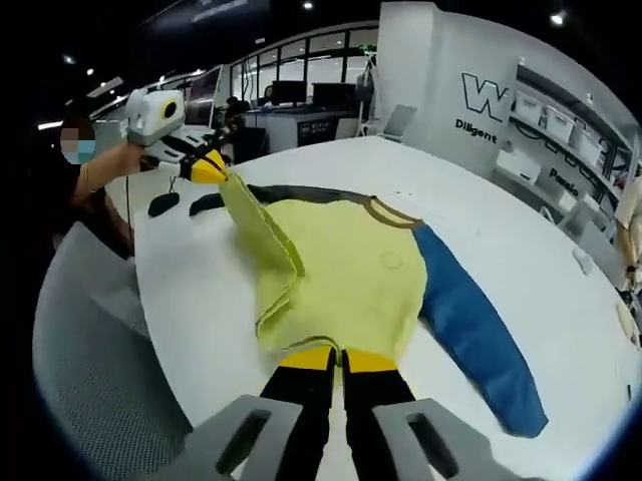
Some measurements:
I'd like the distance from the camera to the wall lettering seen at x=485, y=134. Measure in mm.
1655 mm.
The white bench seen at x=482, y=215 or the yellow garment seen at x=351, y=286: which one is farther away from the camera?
The white bench.
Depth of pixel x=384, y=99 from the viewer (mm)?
1956 mm.
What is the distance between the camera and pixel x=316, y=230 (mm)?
368 mm.
